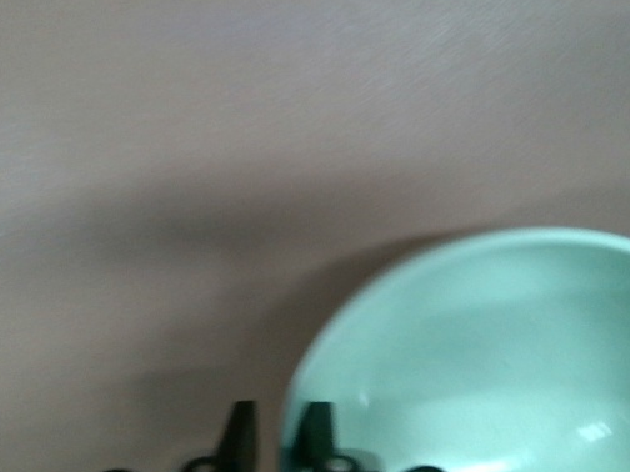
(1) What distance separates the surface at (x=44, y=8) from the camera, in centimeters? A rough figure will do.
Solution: approx. 16 cm
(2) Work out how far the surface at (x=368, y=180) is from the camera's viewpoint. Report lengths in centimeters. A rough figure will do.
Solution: approx. 16 cm
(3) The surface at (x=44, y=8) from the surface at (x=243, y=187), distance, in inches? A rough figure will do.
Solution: approx. 3 in
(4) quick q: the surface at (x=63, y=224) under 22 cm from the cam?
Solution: yes
